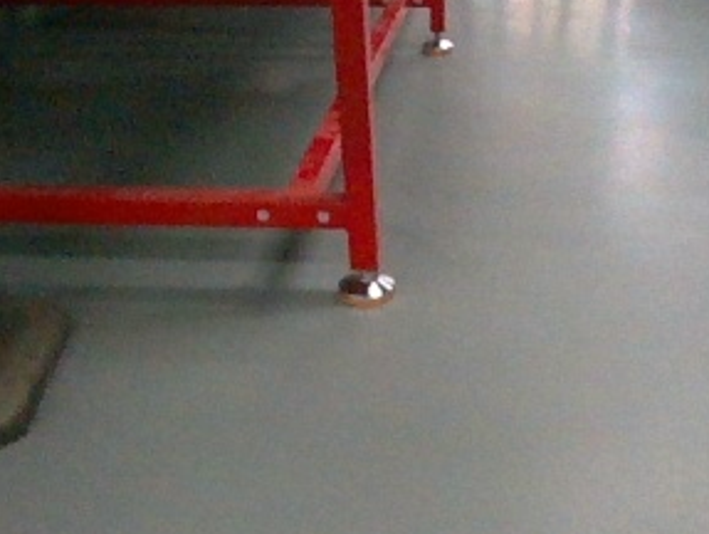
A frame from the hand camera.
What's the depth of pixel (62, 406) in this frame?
1.18 meters
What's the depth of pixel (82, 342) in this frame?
1.32 meters
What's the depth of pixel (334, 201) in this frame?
1.33 meters
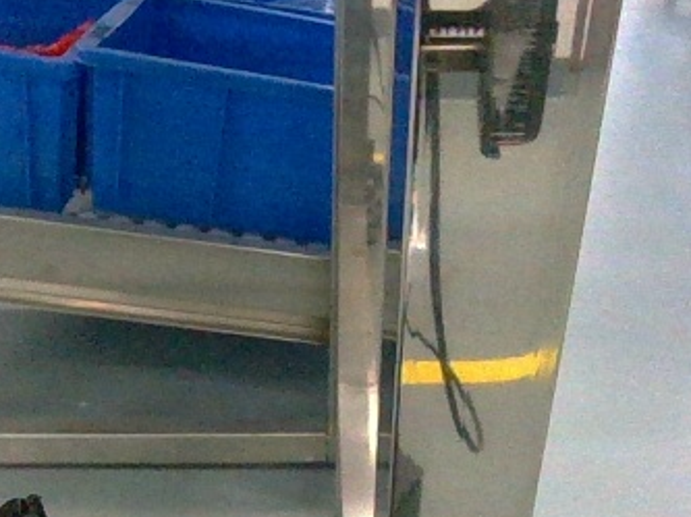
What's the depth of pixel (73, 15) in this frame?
1.10 meters
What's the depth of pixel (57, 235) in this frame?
0.84 meters
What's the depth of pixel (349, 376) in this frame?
0.74 meters
